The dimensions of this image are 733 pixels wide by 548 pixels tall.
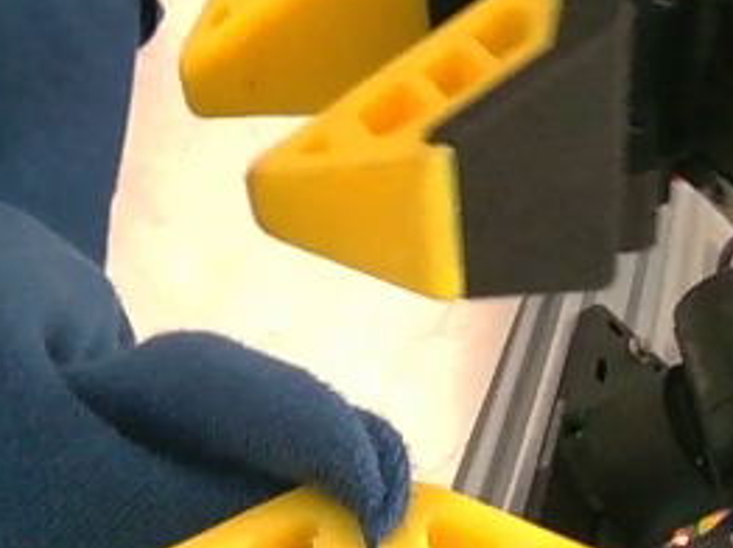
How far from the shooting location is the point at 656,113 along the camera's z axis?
7.74 inches

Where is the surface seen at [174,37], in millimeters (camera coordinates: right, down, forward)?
(-86, -107, 486)

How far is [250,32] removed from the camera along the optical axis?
0.713 feet

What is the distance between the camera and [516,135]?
17.5 centimetres

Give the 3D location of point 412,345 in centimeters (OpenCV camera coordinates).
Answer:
(2.0, 3.0, 48.8)

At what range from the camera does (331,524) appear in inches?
3.33

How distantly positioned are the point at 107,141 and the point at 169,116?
59 millimetres

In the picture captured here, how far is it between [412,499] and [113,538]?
32mm

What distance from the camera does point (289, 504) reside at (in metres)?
0.087

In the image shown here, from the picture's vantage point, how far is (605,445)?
1.589 feet

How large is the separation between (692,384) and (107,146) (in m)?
0.249

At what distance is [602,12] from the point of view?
17.3 cm

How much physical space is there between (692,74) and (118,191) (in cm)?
27.8

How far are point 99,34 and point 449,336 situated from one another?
20.4cm

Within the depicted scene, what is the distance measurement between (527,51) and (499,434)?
33.7cm

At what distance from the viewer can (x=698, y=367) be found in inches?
17.42

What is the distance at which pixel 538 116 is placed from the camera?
0.174 m

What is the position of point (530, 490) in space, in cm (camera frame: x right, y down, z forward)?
(7.0, 9.1, 48.4)
